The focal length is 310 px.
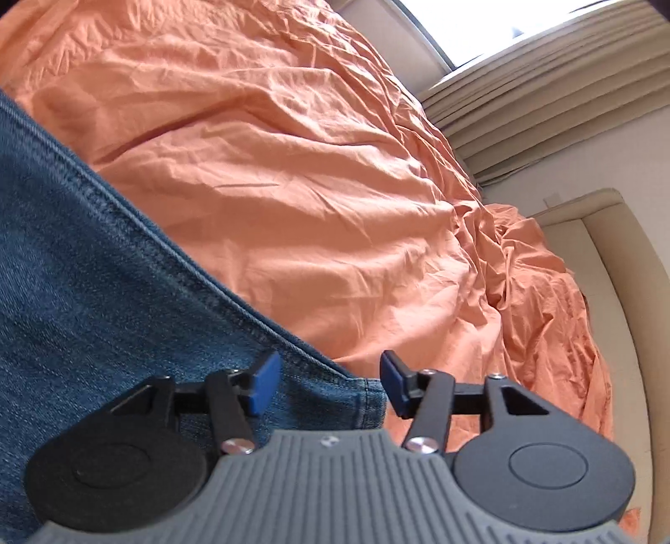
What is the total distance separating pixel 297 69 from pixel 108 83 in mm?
219

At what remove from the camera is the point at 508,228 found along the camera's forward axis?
2.431 feet

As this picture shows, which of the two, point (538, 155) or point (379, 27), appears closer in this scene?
point (379, 27)

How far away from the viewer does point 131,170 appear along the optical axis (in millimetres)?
128

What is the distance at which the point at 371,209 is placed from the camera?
284 mm

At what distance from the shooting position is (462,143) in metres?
1.343

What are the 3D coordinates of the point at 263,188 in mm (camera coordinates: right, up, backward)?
(-46, 60, -193)

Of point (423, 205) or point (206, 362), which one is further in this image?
point (423, 205)

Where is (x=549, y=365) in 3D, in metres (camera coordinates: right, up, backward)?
(0.424, -0.169, -0.491)

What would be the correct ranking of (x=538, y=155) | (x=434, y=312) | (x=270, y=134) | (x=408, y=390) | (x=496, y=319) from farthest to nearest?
1. (x=538, y=155)
2. (x=496, y=319)
3. (x=434, y=312)
4. (x=270, y=134)
5. (x=408, y=390)

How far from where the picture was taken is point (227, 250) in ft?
0.554

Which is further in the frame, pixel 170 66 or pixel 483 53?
pixel 483 53

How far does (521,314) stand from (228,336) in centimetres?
59.9

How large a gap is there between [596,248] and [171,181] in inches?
49.97

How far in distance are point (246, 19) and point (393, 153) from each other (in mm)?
277

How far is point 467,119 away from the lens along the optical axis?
1.224 m

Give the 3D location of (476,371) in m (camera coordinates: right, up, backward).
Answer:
(0.166, -0.107, -0.326)

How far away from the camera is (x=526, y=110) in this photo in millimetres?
1104

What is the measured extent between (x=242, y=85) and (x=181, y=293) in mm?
165

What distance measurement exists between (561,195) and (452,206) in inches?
44.07

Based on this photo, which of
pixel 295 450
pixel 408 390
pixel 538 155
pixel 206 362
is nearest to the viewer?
pixel 295 450

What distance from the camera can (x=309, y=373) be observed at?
159 millimetres

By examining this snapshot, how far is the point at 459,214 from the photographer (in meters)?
0.551
